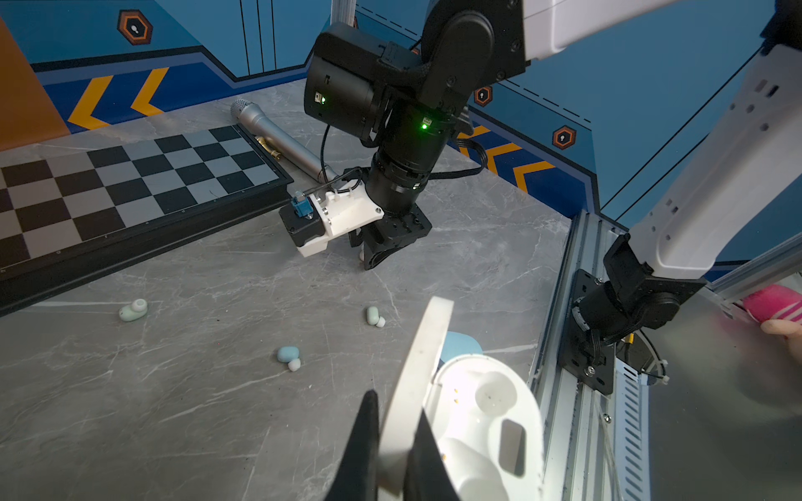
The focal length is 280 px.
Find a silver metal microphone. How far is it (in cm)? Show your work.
Pixel: (246, 112)
Edge pixels: (233, 102), (323, 175)
Size in the image = √((323 - 233)² + (175 - 102)²) = 116 px
Real size ≈ 20.5 cm
Distance from the camera = focal length · real size / size in the image = 280 · 20.5 / 116 = 49.5 cm
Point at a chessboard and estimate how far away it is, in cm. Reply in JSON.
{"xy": [87, 199], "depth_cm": 31.3}
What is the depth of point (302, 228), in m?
0.261
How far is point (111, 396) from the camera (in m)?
0.244
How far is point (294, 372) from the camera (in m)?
0.292
